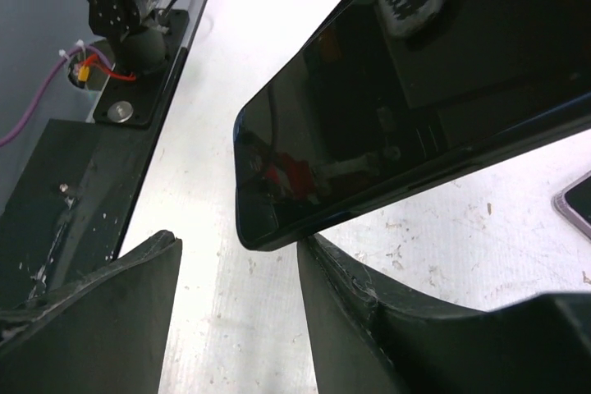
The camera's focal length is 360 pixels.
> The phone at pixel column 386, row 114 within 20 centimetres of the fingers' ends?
yes
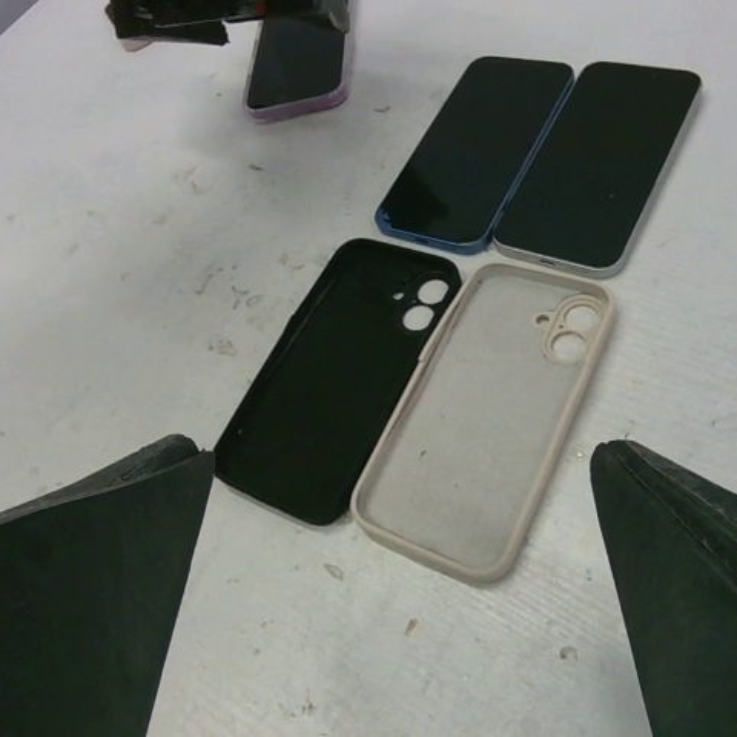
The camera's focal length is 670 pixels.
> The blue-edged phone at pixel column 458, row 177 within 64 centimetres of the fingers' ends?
yes
